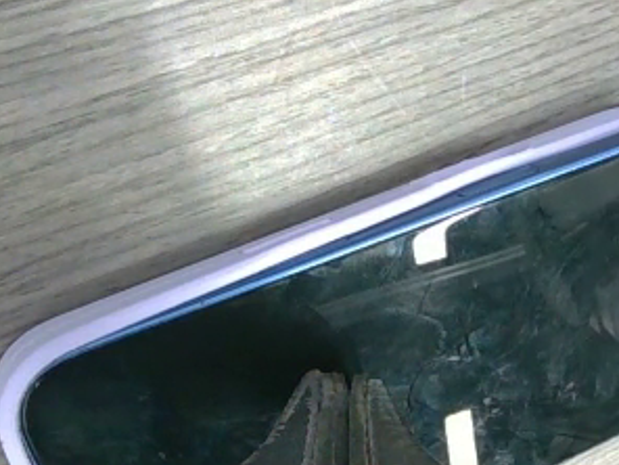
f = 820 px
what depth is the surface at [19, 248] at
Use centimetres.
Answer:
13.7 cm
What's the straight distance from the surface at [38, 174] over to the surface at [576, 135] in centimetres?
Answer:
10.5 cm
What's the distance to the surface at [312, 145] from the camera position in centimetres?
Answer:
15.3 cm
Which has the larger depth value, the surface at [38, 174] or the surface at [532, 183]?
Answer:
the surface at [532, 183]
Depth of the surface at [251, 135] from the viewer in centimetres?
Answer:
14.8 cm
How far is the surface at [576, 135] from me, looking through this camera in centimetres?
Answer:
16.9 cm
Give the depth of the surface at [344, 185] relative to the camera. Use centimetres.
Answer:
15.8 cm
